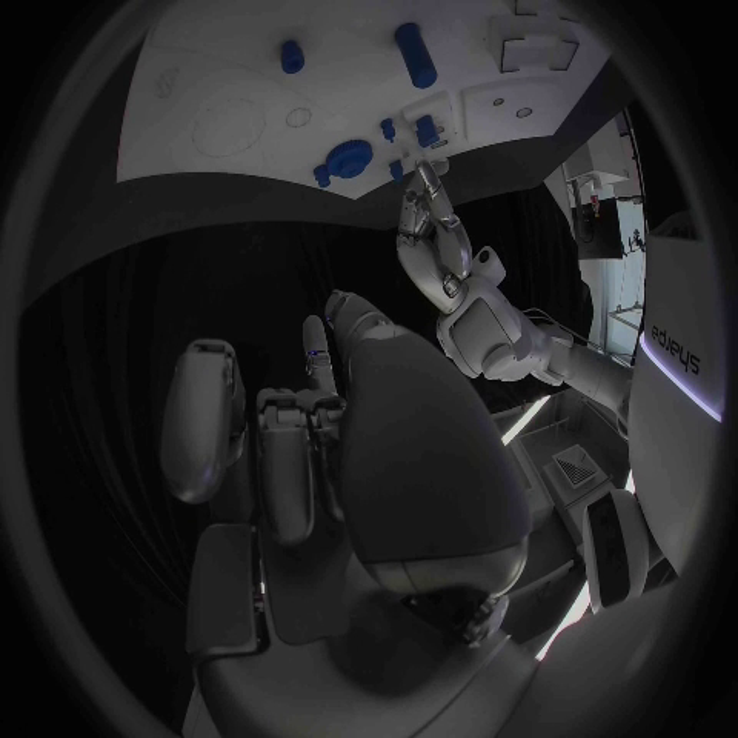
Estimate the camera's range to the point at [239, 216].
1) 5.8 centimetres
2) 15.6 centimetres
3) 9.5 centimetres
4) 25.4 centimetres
4
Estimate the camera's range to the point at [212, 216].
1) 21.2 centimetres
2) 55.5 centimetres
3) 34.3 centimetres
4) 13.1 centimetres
1
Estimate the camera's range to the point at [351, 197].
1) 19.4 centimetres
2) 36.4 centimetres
2
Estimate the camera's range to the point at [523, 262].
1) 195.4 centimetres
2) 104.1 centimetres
2
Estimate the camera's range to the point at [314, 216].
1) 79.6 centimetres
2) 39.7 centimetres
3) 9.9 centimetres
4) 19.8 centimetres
2
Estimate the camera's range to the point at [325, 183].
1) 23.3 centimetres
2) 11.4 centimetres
1
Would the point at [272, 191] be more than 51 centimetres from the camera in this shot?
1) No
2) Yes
1
